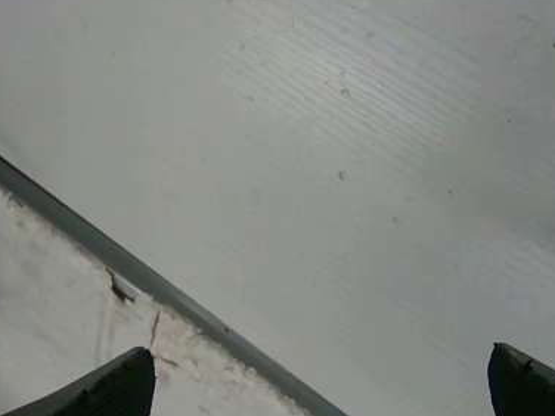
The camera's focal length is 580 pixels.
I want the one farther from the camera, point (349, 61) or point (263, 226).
Point (263, 226) lies farther out.

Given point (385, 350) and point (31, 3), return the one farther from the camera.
It's point (31, 3).

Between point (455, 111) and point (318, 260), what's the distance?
They're about 97 mm apart.

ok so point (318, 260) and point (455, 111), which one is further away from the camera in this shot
Point (318, 260).

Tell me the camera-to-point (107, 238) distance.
The depth is 370 mm.

